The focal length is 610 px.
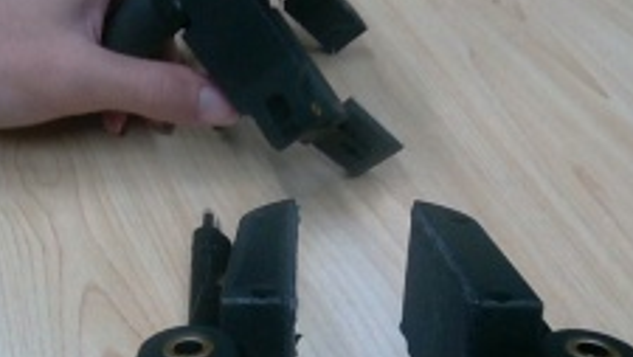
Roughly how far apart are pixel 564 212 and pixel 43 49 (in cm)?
22.4

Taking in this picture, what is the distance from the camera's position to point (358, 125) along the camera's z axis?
245mm

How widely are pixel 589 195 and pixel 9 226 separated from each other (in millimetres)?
250

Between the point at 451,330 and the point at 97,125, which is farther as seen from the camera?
the point at 97,125

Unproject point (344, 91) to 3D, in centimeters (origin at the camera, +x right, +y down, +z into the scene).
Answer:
(1.4, -4.3, 31.2)

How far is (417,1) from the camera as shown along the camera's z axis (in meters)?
0.376

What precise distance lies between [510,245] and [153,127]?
16.5 centimetres

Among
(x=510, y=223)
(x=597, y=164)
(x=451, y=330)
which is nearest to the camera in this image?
(x=451, y=330)

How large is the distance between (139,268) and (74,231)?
0.103ft

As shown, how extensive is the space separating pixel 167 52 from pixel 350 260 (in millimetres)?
114

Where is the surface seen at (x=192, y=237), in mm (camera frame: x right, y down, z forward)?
(-49, 24, 240)

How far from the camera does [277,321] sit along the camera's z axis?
0.245 feet

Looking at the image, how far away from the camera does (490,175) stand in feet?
0.934

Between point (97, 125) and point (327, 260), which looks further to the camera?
point (97, 125)

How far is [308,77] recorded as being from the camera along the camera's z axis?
0.217 m

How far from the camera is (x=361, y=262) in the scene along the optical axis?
24.3cm

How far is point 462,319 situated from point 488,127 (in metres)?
0.244

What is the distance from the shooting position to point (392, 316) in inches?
8.99

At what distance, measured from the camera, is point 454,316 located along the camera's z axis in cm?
7.9

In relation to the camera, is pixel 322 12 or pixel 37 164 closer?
pixel 37 164

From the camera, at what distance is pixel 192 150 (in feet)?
0.890

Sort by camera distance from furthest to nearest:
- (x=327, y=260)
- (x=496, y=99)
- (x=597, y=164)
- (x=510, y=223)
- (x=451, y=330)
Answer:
1. (x=496, y=99)
2. (x=597, y=164)
3. (x=510, y=223)
4. (x=327, y=260)
5. (x=451, y=330)

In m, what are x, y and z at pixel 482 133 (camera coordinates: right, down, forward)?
(0.080, -0.021, 0.304)
